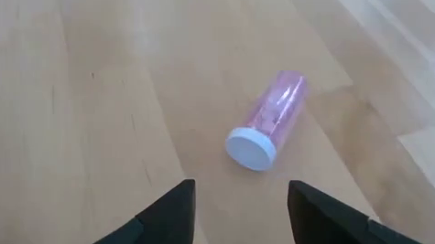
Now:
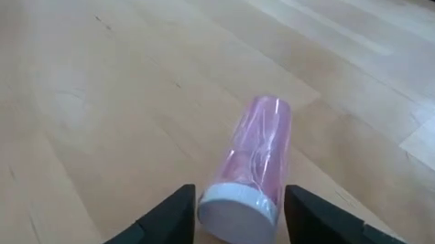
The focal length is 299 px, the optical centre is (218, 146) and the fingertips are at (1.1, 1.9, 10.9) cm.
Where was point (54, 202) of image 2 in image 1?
[145, 108]
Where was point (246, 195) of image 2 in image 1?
[259, 138]
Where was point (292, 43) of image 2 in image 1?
[353, 37]
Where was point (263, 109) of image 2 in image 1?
[287, 81]
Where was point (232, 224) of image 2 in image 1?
[246, 154]
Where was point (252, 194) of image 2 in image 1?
[263, 139]
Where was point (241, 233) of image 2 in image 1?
[251, 161]
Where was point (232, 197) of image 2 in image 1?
[249, 138]
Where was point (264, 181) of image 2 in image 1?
[273, 132]
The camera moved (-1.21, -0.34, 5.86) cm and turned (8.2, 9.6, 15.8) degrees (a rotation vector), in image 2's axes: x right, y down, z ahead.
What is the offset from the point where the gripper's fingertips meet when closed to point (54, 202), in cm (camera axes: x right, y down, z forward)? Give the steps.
Match in image 1: (145, 108)
Lens distortion: small
Without the rotation = (145, 108) rotated by (-8.2, -9.6, -15.8) degrees = (88, 179)
Shift in x = 88 − 54 = 34 px
Pixels from centre = 88 − 218 = -130 px
Depth = (focal length × move right − pixels from centre × move ahead) ÷ shift = (299 × (-1.21) − (-130) × 5.86) ÷ 34 = (-361.79 − (-761.8)) ÷ 34 = 400.01 ÷ 34 = 11.8 cm
Right of the camera = (x − centre x) × depth ÷ focal length = (54 − 218) × 11.8 ÷ 299 = -6.5 cm
Down from the camera = (y − centre y) × depth ÷ focal length = (202 − 146) × 11.8 ÷ 299 = 2.2 cm
Offset = (right, down, depth) − fingertips = (-6.5, 2.2, 11.8) − (1.1, 1.9, 10.9) = (-7.6, 0.3, 0.9) cm
Would the fingertips close on that exact spot? no
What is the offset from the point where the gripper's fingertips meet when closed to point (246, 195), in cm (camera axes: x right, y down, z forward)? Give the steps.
Match in image 1: (259, 138)
Lens distortion: small
Without the rotation = (259, 138) rotated by (-8.2, -9.6, -15.8) degrees = (211, 176)
Shift in x = 211 − 246 = -35 px
Pixels from centre = 211 − 218 = -7 px
Depth = (focal length × move right − pixels from centre × move ahead) ÷ shift = (299 × (-1.21) − (-7) × 5.86) ÷ (-35) = (-361.79 − (-41.02)) ÷ (-35) = -320.77 ÷ (-35) = 9.2 cm
Right of the camera = (x − centre x) × depth ÷ focal length = (246 − 218) × 9.2 ÷ 299 = 0.9 cm
Down from the camera = (y − centre y) × depth ÷ focal length = (195 − 146) × 9.2 ÷ 299 = 1.5 cm
Offset = (right, down, depth) − fingertips = (0.9, 1.5, 9.2) − (1.1, 1.9, 10.9) = (-0.2, -0.4, -1.7) cm
Would the fingertips close on that exact spot? yes
